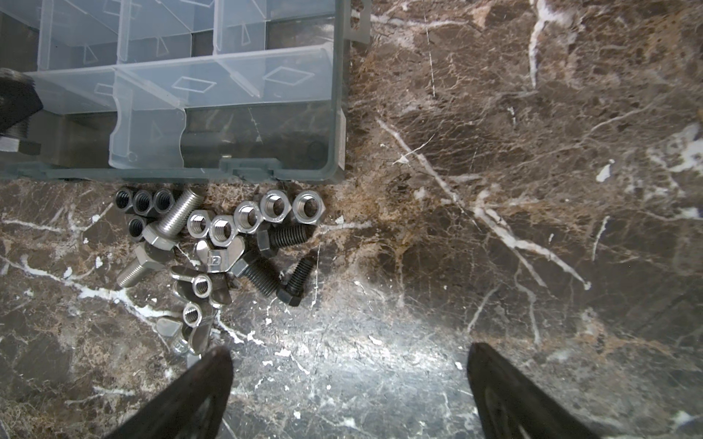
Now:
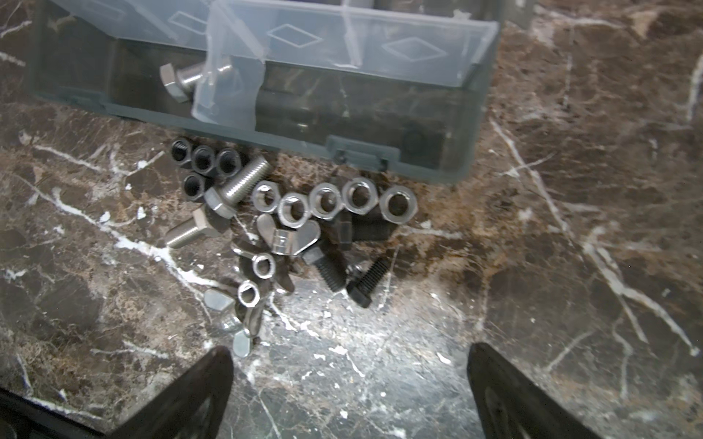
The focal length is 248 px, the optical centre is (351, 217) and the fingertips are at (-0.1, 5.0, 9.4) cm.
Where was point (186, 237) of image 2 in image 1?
[135, 275]
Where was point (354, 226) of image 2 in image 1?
[272, 234]
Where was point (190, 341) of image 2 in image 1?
[153, 373]
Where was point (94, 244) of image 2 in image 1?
[60, 299]
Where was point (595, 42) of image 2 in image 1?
[447, 39]
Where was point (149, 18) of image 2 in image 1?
[80, 93]
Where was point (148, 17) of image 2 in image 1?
[79, 92]
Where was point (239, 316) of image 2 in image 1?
[185, 338]
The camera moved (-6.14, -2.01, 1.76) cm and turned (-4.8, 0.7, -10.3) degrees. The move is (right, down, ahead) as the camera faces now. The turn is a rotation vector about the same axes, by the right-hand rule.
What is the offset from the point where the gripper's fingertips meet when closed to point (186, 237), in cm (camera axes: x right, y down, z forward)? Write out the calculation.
In image 1: (135, 275)
Lens distortion: small
With the camera's turn undone = (135, 275) rotated by (4.8, -0.7, 10.3) degrees = (127, 214)
Shift in x = 127 - 186 = -59 px
Pixels from centre = 127 - 351 = -224 px
Depth = (focal length * move right - pixels from centre * move ahead) / shift = (248 * (-6.14) - (-224) * 1.76) / (-59) = (-1522.72 - (-394.24)) / (-59) = -1128.48 / (-59) = 19.1 cm
Right of the camera = (x - centre x) * depth / focal length = (186 - 351) * 19.1 / 248 = -12.7 cm
Down from the camera = (y - centre y) * depth / focal length = (237 - 217) * 19.1 / 248 = 1.5 cm
Offset = (right, down, depth) - fingertips = (-12.7, 1.5, 19.1) - (-0.1, 5.0, 9.4) = (-12.6, -3.5, 9.7) cm
Would the fingertips close on that exact spot? no
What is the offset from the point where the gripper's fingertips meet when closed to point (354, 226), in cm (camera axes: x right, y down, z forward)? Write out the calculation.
In image 1: (272, 234)
Lens distortion: small
With the camera's turn undone = (272, 234) rotated by (4.8, -0.7, 10.3) degrees = (269, 199)
Shift in x = 269 - 354 = -85 px
Pixels from centre = 269 - 351 = -82 px
Depth = (focal length * move right - pixels from centre * move ahead) / shift = (248 * (-6.14) - (-82) * 1.76) / (-85) = (-1522.72 - (-144.32)) / (-85) = -1378.4 / (-85) = 16.2 cm
Right of the camera = (x - centre x) * depth / focal length = (354 - 351) * 16.2 / 248 = 0.2 cm
Down from the camera = (y - centre y) * depth / focal length = (226 - 217) * 16.2 / 248 = 0.6 cm
Offset = (right, down, depth) - fingertips = (0.2, 0.6, 16.2) - (-0.1, 5.0, 9.4) = (0.3, -4.4, 6.8) cm
Would the fingertips close on that exact spot? no
